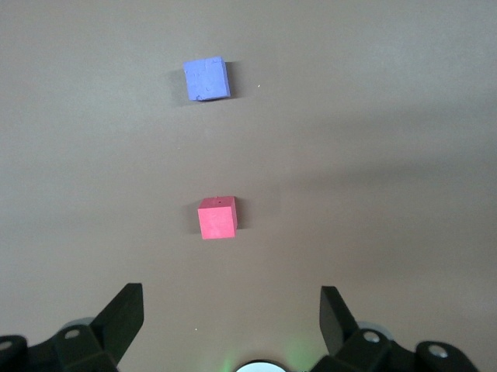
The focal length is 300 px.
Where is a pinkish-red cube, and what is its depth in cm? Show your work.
Pixel: (217, 218)
Edge pixels: (215, 197), (219, 238)
Apparent size = sqrt((219 - 215)**2 + (238 - 197)**2) = 41 px
True size ~ 7.7 cm
Distance = focal length * true size / apparent size = 300 * 7.7 / 41 = 56.3 cm
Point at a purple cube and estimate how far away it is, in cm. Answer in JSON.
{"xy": [206, 78], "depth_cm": 46.9}
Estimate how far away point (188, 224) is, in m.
0.600
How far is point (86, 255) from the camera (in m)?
0.626
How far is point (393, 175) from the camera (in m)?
0.560
